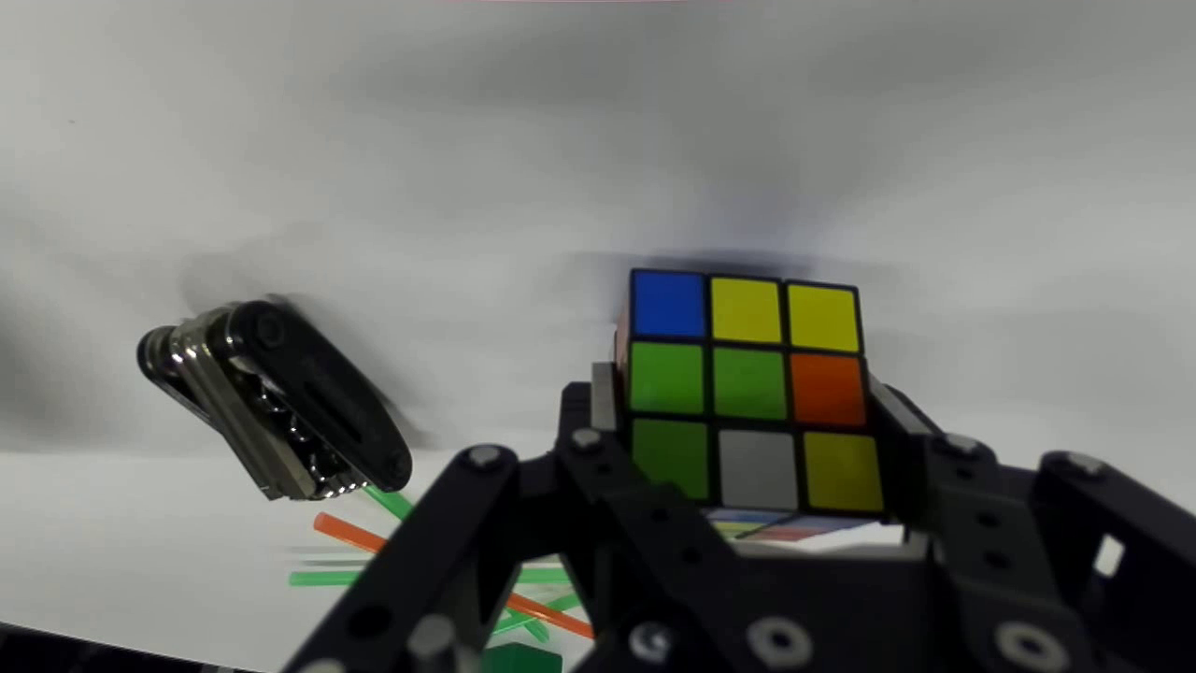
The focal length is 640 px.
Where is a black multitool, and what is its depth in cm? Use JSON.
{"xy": [313, 378], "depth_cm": 19.9}
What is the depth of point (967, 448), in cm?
12.0
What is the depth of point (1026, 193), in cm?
14.9
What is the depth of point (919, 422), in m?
0.14
